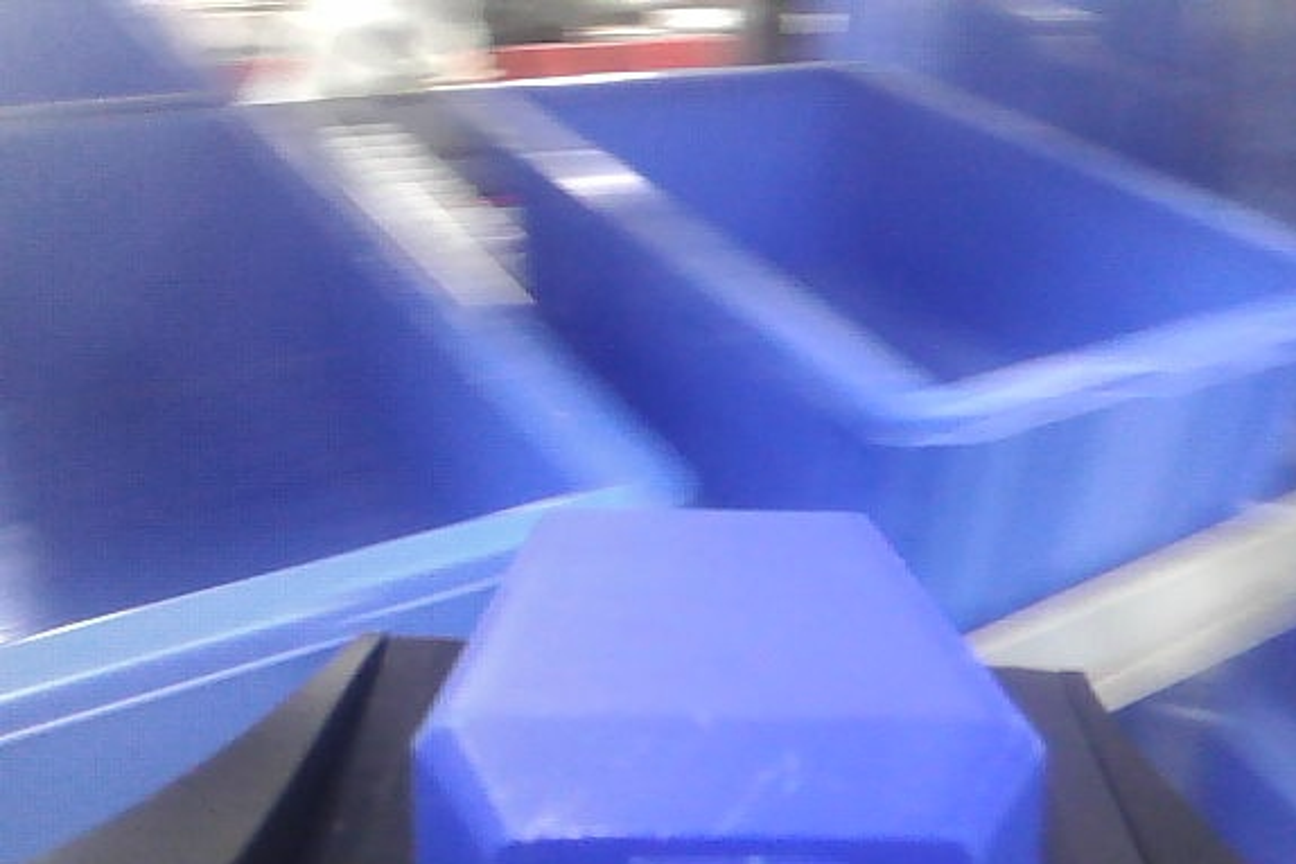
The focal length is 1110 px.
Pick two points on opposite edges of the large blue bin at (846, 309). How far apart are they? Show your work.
Physical size ≈ 50.3 cm
Edges: (510, 168), (1274, 489)
Size in the image = √((1274 − 510)² + (489 − 168)²) = 829 px
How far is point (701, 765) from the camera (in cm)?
7.4
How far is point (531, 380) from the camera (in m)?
0.44
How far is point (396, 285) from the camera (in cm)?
52.8
